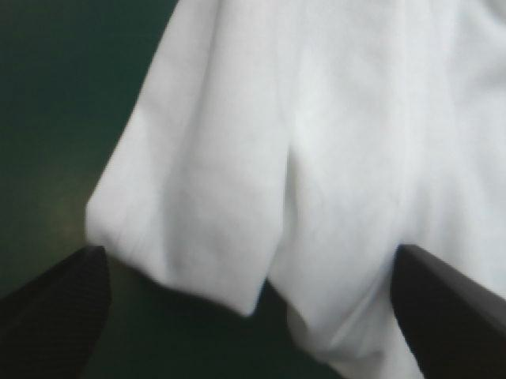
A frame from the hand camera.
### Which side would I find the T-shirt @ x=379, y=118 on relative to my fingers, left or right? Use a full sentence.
In the photo, the T-shirt @ x=379, y=118 is found to the right of the gripper.

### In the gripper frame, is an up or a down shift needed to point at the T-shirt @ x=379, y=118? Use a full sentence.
To aim directly at the T-shirt @ x=379, y=118, the end effector must shift, in its own frame, up.

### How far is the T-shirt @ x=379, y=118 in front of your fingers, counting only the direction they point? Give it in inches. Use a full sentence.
Counting only the direction the gripper points, the T-shirt @ x=379, y=118 is ahead of the jaw tips by 0.9 inches.

